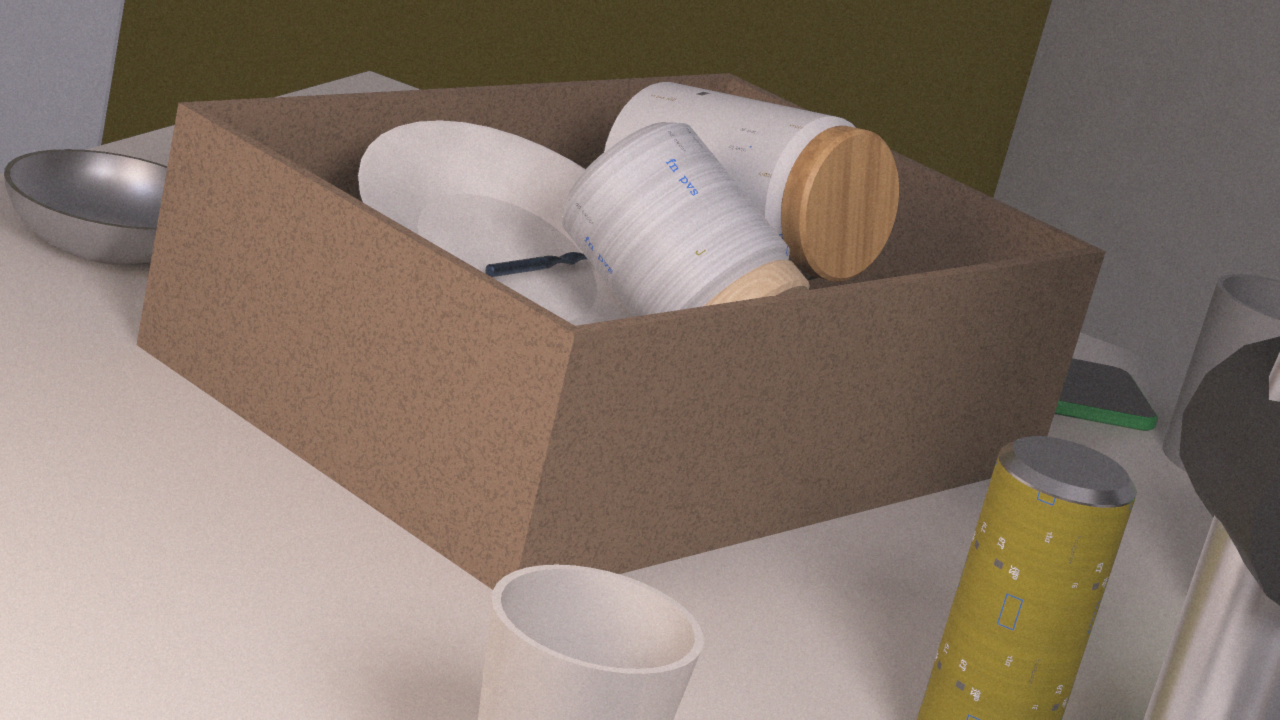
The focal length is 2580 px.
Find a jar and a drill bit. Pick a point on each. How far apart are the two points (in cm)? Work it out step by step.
Jar: at (674, 226), depth: about 110.9 cm
Drill bit: at (532, 264), depth: about 118.3 cm
Difference across the image: about 6.5 cm
Depth difference = 118.3 - 110.9 = 7.4 cm
Straight-line distance = sqrt(difference across the image^2 + depth difference^2) = sqrt(6.5^2 + 7.4^2) = 9.8 cm
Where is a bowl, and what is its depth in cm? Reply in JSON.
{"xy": [89, 197], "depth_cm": 133.8}
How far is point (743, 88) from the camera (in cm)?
142.3
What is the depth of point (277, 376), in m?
1.136
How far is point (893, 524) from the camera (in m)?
1.215
